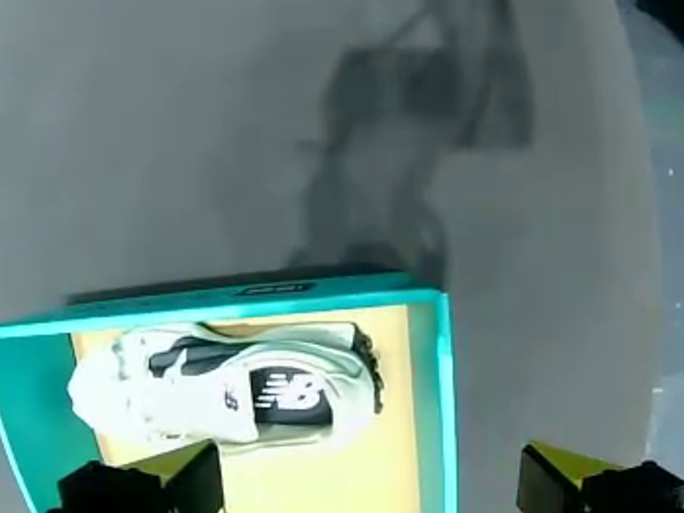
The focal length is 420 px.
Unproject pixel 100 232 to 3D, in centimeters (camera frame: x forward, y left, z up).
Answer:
(37.6, 24.9, 3.1)

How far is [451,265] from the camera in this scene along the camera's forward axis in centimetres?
36.5

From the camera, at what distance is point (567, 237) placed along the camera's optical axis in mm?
361

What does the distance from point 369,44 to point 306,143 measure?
4.59 inches

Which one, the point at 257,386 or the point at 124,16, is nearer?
the point at 257,386

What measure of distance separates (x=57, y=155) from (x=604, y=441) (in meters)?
0.695

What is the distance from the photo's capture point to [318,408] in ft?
1.044

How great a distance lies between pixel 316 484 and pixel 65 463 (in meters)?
0.268

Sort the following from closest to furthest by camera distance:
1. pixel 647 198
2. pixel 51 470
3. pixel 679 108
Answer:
1. pixel 51 470
2. pixel 647 198
3. pixel 679 108

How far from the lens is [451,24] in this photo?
0.358 m

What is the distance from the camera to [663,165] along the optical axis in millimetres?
1053

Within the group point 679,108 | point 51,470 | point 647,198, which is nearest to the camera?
point 51,470

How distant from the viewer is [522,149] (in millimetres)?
360

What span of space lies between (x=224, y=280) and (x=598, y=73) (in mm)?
440

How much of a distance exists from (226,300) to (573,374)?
13.37 inches

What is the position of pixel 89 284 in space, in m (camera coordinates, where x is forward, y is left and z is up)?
(0.378, 0.267, -0.022)

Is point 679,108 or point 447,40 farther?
point 679,108

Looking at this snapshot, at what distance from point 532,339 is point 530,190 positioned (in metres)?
0.144

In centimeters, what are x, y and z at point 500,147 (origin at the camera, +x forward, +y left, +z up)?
(36.1, -14.6, 10.5)

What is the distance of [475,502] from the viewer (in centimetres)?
36.9

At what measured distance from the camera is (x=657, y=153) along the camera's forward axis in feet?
3.455

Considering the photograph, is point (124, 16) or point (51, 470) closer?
point (51, 470)

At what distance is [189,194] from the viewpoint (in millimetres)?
372
